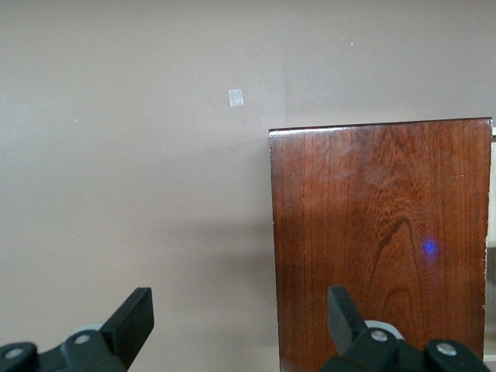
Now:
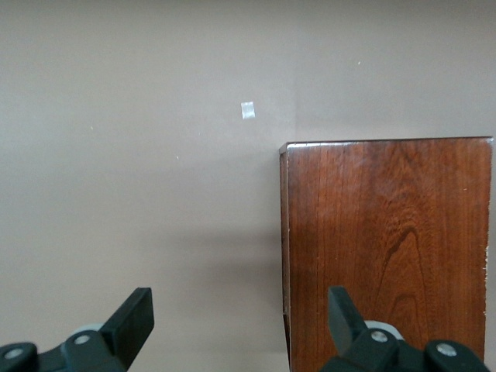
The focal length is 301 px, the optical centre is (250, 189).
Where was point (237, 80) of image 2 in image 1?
[224, 66]
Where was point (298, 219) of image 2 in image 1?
[283, 211]
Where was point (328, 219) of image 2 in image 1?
[314, 211]
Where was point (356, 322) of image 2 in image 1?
on the gripper
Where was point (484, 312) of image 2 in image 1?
[484, 306]
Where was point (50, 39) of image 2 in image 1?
[29, 29]
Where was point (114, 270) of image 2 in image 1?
[105, 265]
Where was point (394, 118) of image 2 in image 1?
[391, 101]
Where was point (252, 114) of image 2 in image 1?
[240, 101]
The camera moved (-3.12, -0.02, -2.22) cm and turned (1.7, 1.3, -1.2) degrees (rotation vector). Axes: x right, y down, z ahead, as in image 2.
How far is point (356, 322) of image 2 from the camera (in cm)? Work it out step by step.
In image 1: it moves with the camera, so can't triangulate
Estimated depth ≈ 11.6 cm
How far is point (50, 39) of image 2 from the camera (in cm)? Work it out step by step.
In image 1: (29, 29)
Lens distortion: small
Without the rotation = (29, 29) rotated by (-1.7, -1.3, 1.2) degrees = (25, 33)
Shift in x = 25 − 50 = -25 px
Pixels from centre = 25 − 250 = -225 px
Depth = (focal length × move right − pixels from centre × move ahead) / shift = (301 × (-3.12) − (-225) × (-2.22)) / (-25) = (-939.12 − 499.5) / (-25) = -1438.62 / (-25) = 57.5 cm
